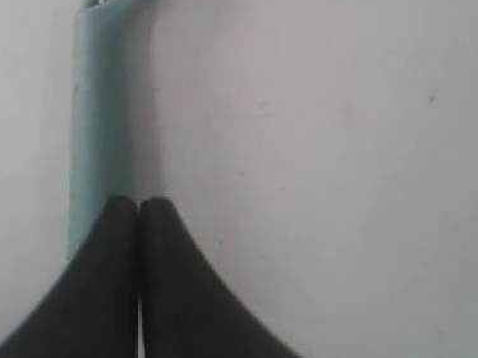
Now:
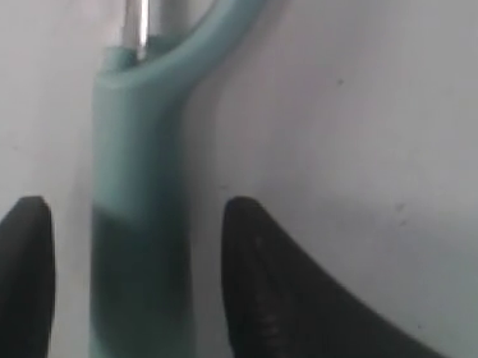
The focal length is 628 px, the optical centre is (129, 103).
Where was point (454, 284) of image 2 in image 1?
[293, 151]
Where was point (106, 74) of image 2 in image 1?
[80, 11]
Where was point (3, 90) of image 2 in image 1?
[35, 27]
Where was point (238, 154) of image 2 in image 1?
[163, 66]
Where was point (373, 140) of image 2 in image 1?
[240, 58]
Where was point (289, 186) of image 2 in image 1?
[192, 86]
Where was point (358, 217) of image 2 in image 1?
[233, 106]
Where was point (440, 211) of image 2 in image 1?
[281, 103]
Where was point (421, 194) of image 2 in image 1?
[269, 93]
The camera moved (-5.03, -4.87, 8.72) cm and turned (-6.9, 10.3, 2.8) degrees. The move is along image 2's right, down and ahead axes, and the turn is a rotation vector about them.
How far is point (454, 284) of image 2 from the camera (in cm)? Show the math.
Match in image 1: (293, 151)
Lens distortion: small
With the camera's turn undone = (293, 151) rotated by (6.9, -10.3, -2.8) degrees = (177, 70)
Parallax in x = 177 - 454 = -277 px
Pixels from centre = 177 - 129 = 48 px
Depth = (focal length · move right - pixels from centre · move ahead) / parallax = (628 · (-5.03) - 48 · 8.72) / (-277) = (-3158.84 - 418.56) / (-277) = -3577.4 / (-277) = 12.9 cm
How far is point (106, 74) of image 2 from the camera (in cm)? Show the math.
Match in image 1: (80, 11)
Lens distortion: small
With the camera's turn undone = (80, 11) rotated by (6.9, -10.3, -2.8) degrees = (-46, -67)
Parallax in x = -46 - 106 = -152 px
Pixels from centre = -46 - 129 = -175 px
Depth = (focal length · move right - pixels from centre · move ahead) / parallax = (628 · (-5.03) - (-175) · 8.72) / (-152) = (-3158.84 - (-1526)) / (-152) = -1632.84 / (-152) = 10.7 cm
